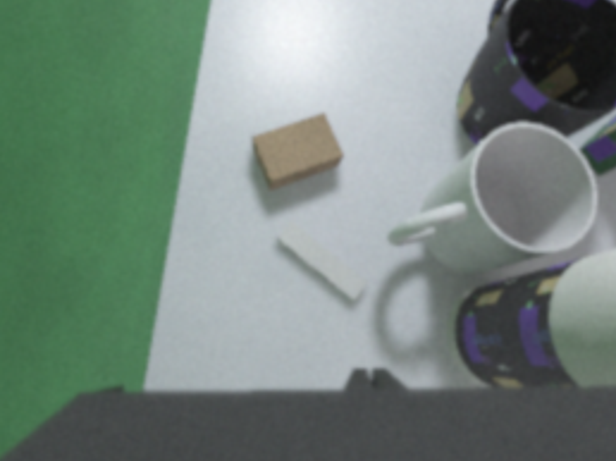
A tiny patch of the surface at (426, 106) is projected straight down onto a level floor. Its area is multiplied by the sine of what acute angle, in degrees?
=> 90 deg.
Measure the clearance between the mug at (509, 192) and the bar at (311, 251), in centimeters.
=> 3.3 cm.
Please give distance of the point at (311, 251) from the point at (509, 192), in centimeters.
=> 15.3 cm.
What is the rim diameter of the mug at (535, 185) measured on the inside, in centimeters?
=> 7.3 cm.
